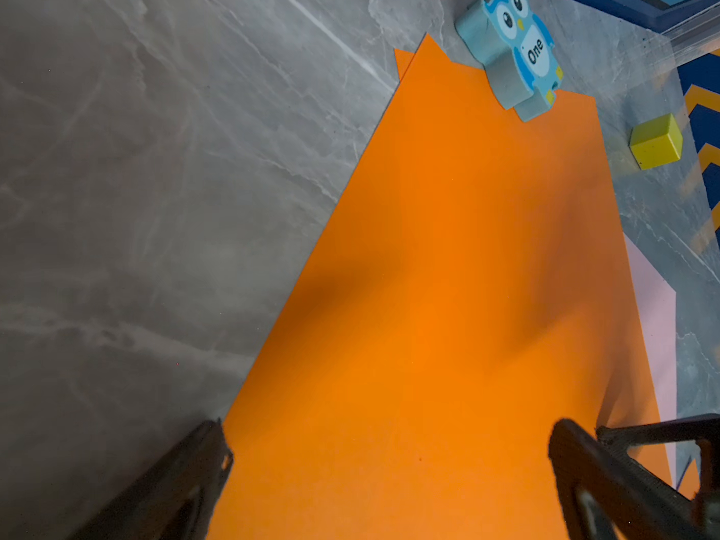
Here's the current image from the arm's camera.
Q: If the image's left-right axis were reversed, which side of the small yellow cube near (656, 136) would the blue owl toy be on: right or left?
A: right
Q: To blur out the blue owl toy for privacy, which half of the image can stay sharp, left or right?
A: left
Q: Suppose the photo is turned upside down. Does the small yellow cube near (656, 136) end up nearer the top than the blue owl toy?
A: yes
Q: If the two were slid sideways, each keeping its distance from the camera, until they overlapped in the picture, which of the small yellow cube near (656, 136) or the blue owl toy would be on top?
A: the blue owl toy
